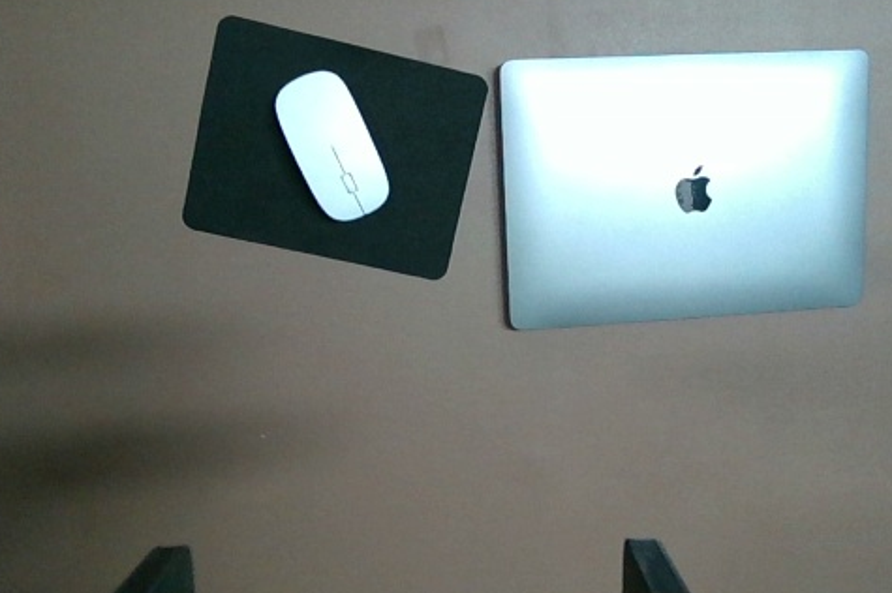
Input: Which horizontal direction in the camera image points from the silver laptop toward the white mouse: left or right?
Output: left
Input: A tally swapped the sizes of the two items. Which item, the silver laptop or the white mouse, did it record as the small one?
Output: the silver laptop
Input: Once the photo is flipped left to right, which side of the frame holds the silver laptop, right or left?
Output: left
